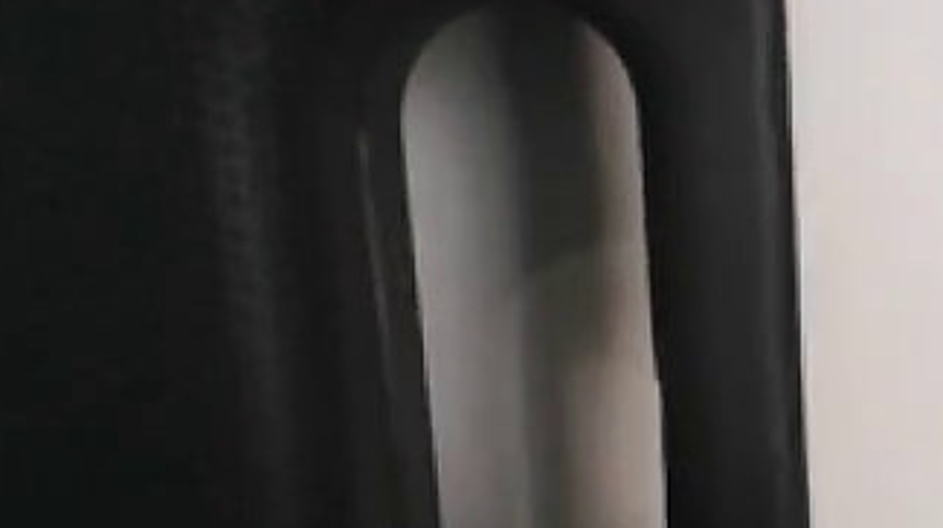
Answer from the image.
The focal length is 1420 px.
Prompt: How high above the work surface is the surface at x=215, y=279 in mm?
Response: Its height is 58 millimeters.

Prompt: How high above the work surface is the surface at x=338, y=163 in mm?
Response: Its height is 51 millimeters.

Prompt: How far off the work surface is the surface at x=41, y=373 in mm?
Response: Its height is 58 millimeters.

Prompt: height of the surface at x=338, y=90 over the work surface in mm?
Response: Its height is 52 millimeters.

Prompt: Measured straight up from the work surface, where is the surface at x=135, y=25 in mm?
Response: Its height is 57 millimeters.

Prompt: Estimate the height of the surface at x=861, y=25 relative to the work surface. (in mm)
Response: Its height is 0 millimeters.

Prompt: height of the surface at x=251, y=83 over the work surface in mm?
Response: It's 57 millimeters up.

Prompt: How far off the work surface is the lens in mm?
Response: It's 163 millimeters up.

